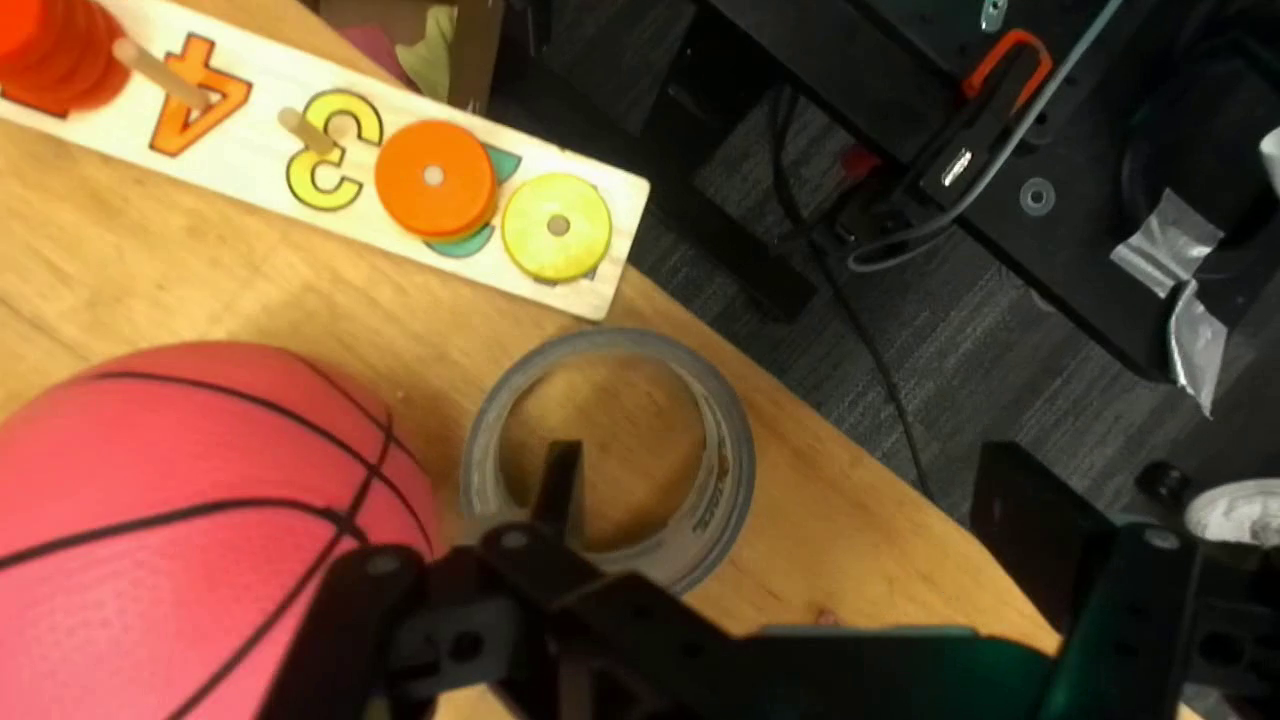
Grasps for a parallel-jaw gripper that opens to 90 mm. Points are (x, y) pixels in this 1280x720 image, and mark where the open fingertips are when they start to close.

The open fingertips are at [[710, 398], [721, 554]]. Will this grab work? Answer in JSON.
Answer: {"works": false, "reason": "finger_hits_object"}

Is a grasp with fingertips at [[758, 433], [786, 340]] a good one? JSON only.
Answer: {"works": false, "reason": "finger_hits_object"}

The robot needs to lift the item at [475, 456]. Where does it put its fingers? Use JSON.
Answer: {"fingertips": [[648, 573], [720, 346]]}

